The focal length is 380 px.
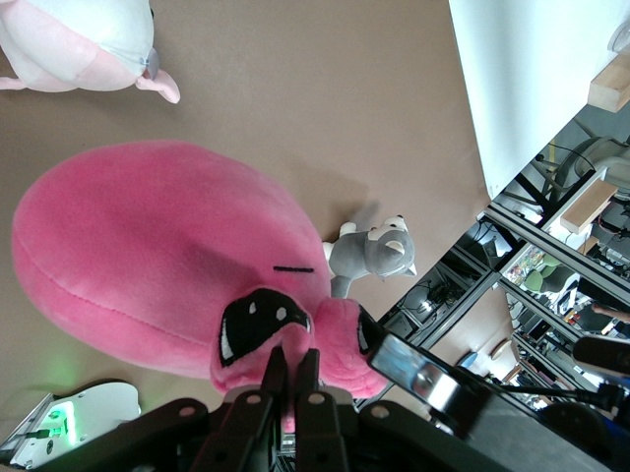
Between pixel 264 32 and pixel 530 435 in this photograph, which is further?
pixel 264 32

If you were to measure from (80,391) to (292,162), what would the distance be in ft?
1.83

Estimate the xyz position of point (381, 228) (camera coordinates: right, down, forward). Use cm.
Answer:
(13.5, -2.5, 81.2)

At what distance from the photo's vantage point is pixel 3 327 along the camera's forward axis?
53.4 centimetres

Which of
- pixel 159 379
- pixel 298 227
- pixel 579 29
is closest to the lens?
pixel 298 227

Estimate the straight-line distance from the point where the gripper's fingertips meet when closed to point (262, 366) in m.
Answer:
0.02

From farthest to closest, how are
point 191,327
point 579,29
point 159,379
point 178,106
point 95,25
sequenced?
point 579,29 → point 159,379 → point 178,106 → point 95,25 → point 191,327

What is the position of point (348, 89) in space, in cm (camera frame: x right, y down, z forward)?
(5.2, -25.5, 64.6)

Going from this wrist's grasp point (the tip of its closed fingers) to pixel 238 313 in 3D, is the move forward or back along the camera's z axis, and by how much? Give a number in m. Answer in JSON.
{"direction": "forward", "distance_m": 0.026}

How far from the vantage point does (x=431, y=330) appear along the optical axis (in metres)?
1.81

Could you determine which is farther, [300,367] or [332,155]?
[332,155]

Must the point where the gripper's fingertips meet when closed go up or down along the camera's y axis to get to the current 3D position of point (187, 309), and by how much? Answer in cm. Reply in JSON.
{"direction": "up", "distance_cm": 2.5}

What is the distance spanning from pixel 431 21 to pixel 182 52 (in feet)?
1.45

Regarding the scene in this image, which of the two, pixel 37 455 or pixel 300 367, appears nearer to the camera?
pixel 300 367

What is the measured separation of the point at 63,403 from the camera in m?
0.65

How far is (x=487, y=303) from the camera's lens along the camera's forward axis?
1.89 m

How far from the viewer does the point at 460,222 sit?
118.3 cm

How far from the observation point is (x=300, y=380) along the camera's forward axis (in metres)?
0.13

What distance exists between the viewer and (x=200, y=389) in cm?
87.8

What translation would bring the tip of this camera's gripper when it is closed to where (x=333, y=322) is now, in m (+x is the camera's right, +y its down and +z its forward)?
(0.019, -0.015, 0.058)

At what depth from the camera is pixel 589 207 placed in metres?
1.81

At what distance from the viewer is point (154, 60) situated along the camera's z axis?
0.33m

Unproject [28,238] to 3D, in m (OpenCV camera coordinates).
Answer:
(-0.140, -0.001, 0.182)

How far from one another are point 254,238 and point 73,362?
0.59 m

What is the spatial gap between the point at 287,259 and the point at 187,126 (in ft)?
1.23

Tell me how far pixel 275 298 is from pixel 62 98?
0.40 m

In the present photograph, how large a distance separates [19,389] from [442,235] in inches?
41.38
